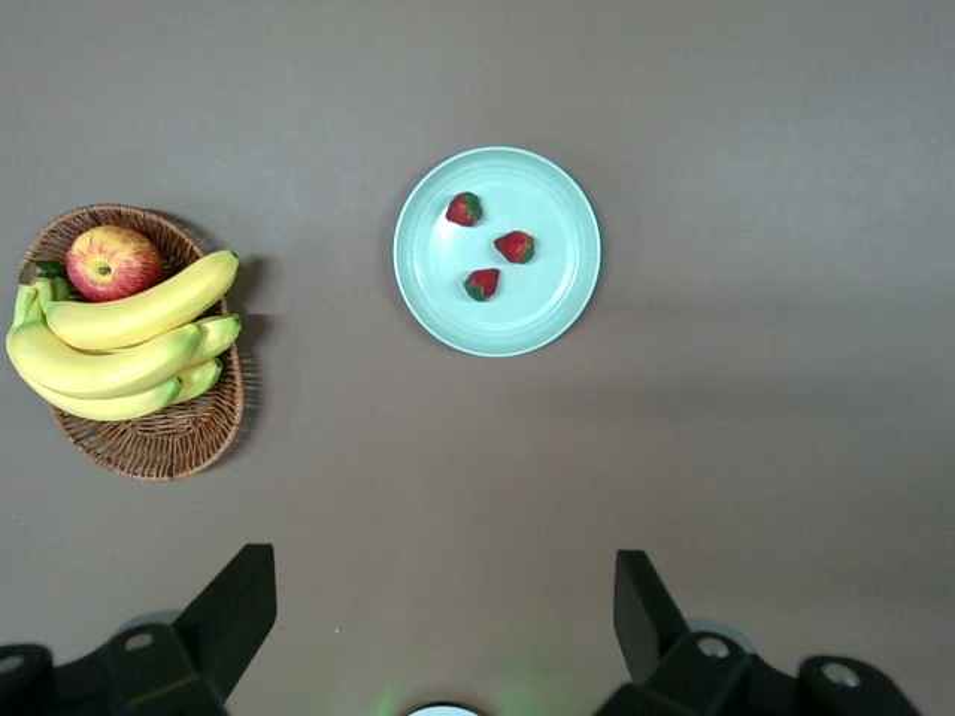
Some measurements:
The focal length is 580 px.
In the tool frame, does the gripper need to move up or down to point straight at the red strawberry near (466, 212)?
up
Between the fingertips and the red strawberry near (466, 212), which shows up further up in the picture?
the red strawberry near (466, 212)
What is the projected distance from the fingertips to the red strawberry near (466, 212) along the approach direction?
0.390 meters
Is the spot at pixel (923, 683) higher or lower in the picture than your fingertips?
lower
